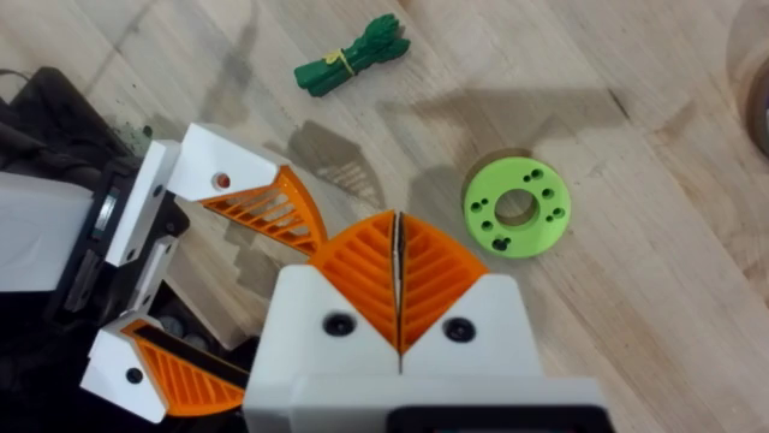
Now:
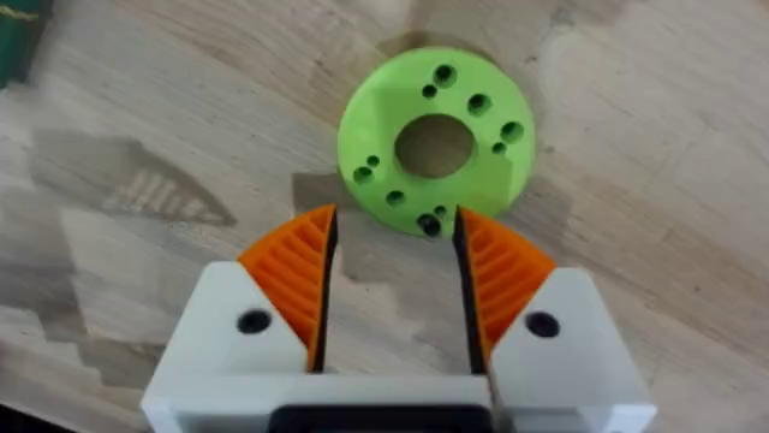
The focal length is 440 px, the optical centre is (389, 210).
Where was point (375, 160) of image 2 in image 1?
[485, 201]
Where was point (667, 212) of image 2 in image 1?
[621, 290]
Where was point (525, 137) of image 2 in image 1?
[564, 218]
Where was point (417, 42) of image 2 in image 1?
[526, 154]
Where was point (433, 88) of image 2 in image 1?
[529, 177]
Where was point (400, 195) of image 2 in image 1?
[490, 225]
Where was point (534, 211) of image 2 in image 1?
[551, 263]
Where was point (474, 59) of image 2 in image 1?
[552, 172]
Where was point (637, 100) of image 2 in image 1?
[622, 223]
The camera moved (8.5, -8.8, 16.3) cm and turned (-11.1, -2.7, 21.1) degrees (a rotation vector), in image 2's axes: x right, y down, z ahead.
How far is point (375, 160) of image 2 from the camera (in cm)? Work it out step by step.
Same point in image 1: (485, 201)
Lens distortion: small
Without the rotation = (485, 201) rotated by (11.1, 2.7, -21.1) degrees = (484, 76)
Disparity in x = 484 - 375 = 109 px
Pixels from centre = 484 - 389 = 95 px
Depth = (focal length · move right - pixels from centre · move ahead) / disparity = (440 · 8.5 - 95 · 16.3) / 109 = (3740 - 1548.5) / 109 = 2191.5 / 109 = 20.1 cm
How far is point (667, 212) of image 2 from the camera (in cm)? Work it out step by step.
Same point in image 1: (621, 290)
Lens distortion: small
Without the rotation = (621, 290) rotated by (11.1, 2.7, -21.1) degrees = (646, 112)
Disparity in y = 112 - 212 = -100 px
Pixels from centre = 112 - 210 = -98 px
Depth = (focal length · move down - pixels from centre · move ahead) / disparity = (440 · (-8.8) - (-98) · 16.3) / (-100) = (-3872 - (-1597.4)) / (-100) = -2274.6 / (-100) = 22.7 cm
